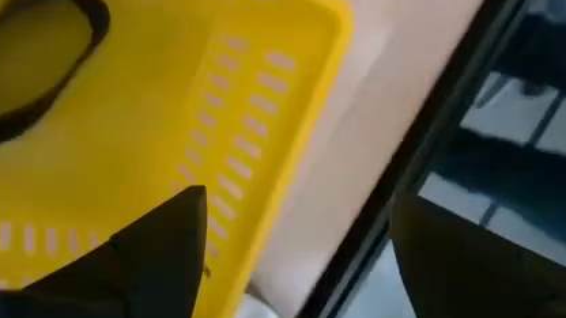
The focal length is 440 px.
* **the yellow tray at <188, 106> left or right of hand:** Left
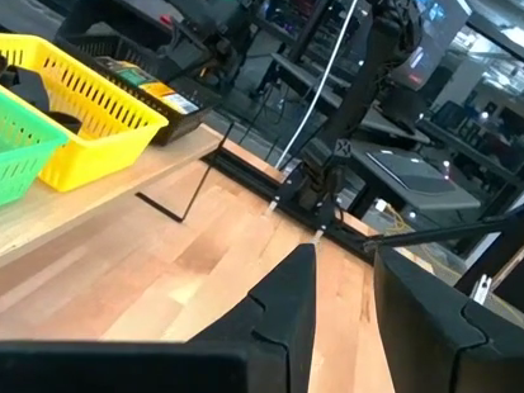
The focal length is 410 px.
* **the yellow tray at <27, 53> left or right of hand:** Left
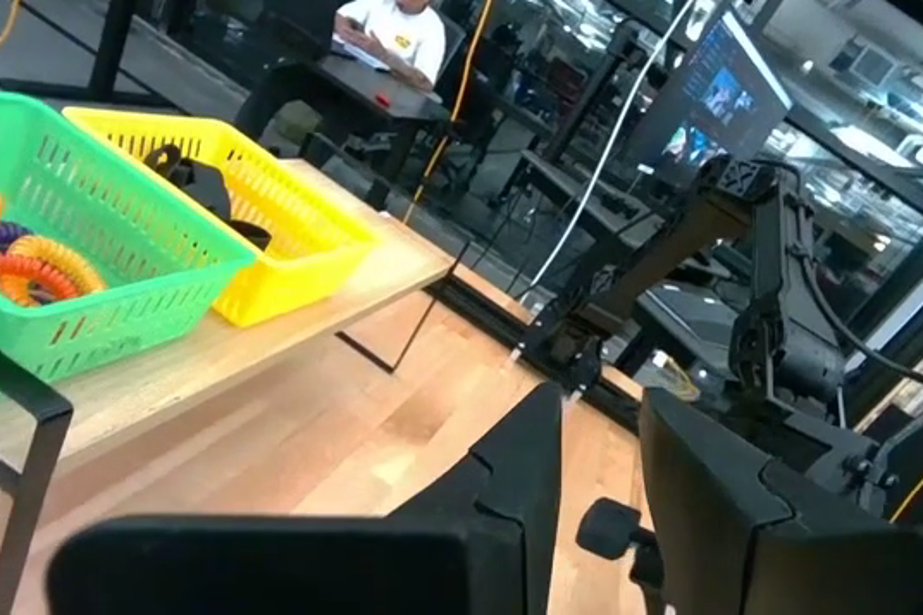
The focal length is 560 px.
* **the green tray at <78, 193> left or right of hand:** Left
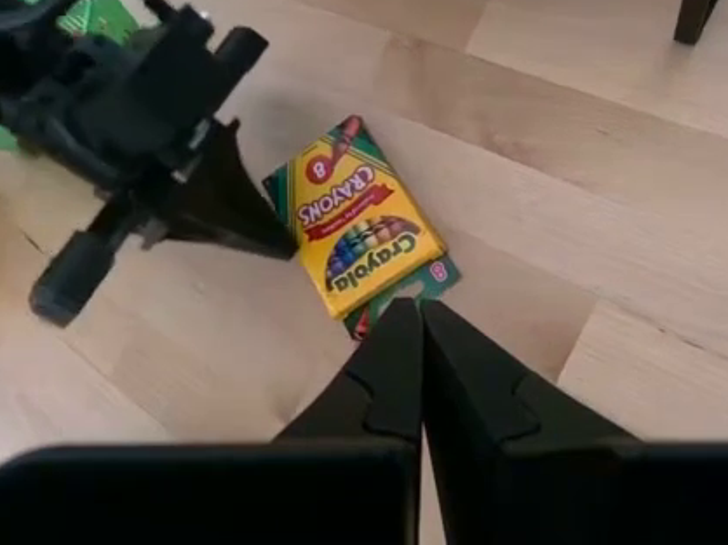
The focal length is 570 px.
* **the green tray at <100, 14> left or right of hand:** Left
